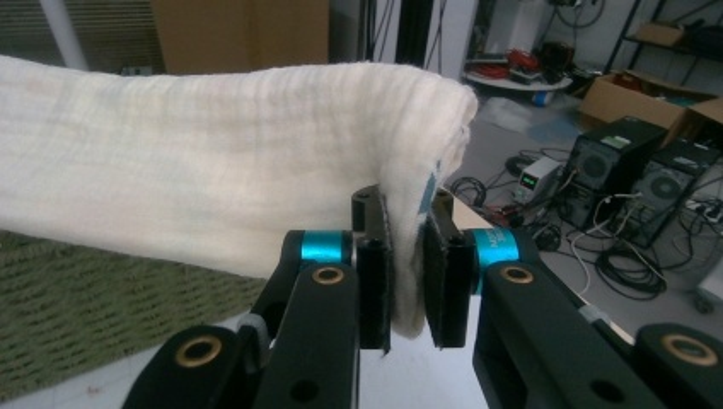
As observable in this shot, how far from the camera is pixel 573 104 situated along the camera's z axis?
8.690 feet

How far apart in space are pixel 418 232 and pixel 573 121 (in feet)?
9.08

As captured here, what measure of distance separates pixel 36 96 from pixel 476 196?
1.60 m

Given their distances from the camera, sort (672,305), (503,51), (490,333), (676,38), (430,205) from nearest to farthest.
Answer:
(490,333)
(430,205)
(672,305)
(676,38)
(503,51)

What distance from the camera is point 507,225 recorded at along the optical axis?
1.49 metres

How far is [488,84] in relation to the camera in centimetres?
256.9

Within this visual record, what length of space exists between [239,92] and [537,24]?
3261mm

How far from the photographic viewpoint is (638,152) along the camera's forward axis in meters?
1.35

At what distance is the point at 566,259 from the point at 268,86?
149.2cm

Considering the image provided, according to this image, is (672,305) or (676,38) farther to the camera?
(676,38)

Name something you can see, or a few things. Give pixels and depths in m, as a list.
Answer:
- towel [205,196]: 0.153 m

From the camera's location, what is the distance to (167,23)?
4.889 ft

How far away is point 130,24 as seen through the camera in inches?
85.62

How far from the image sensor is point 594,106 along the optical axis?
7.295 feet

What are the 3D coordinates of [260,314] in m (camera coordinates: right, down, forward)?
(-0.018, 0.019, 0.066)

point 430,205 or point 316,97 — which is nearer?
point 430,205

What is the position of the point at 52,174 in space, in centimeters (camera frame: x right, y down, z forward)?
(-13.1, -1.3, 15.5)

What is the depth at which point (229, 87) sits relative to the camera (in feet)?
0.49
